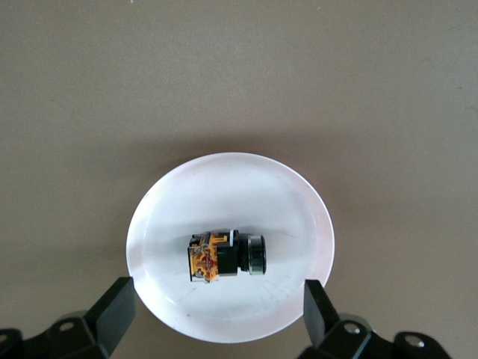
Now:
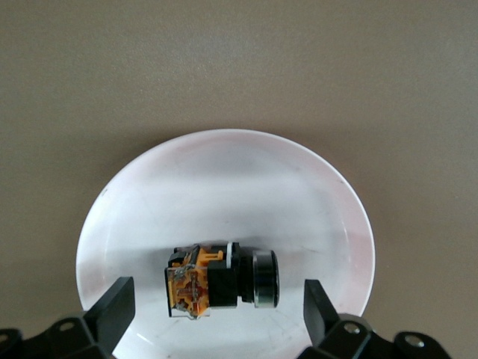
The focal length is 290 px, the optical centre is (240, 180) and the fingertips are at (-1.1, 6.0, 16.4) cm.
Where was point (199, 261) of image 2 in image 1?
[211, 242]
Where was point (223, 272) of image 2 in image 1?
[227, 250]
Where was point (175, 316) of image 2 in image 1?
[194, 281]
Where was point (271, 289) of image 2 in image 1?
[260, 261]
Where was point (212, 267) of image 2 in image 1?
[220, 246]
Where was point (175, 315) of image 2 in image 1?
[194, 280]
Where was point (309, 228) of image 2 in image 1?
[288, 219]
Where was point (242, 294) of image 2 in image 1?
[241, 265]
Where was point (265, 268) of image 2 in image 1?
[256, 247]
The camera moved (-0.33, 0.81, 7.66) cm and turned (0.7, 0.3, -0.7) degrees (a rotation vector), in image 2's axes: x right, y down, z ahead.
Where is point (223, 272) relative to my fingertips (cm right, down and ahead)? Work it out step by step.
In image 1: (227, 250)
Lens distortion: small, but the shift is too small to rely on once the turn is undone
Depth by eye ≈ 16.7 cm
Right of the camera = (x - centre x) * depth / focal length = (223 - 240) * 16.7 / 290 = -1.0 cm
Down from the camera = (y - centre y) * depth / focal length = (272 - 180) * 16.7 / 290 = 5.3 cm
Offset = (right, down, depth) - fingertips = (-1.0, 5.3, 16.7) - (-1.1, 6.0, 16.4) = (0.1, -0.7, 0.3) cm
Between the fingers? yes
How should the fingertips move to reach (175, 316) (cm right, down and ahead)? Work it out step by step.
In image 1: (194, 281)
Lens distortion: small
With the camera's turn undone = (194, 281) rotated by (-0.7, -0.3, 0.7) degrees = (191, 284)
Parallax in y = 284 - 316 = -32 px
Pixels from centre = 284 - 180 = 104 px
Depth = (focal length * move down - pixels from centre * move ahead) / parallax = (290 * 0.81 - 104 * 7.66) / (-32) = (234.9 - 796.64) / (-32) = -561.74 / (-32) = 17.6 cm
Right of the camera = (x - centre x) * depth / focal length = (175 - 240) * 17.6 / 290 = -3.9 cm
Down from the camera = (y - centre y) * depth / focal length = (316 - 180) * 17.6 / 290 = 8.3 cm
Offset = (right, down, depth) - fingertips = (-3.9, 8.3, 17.6) - (-1.1, 6.0, 16.4) = (-2.8, 2.3, 1.2) cm
Between the fingers? no
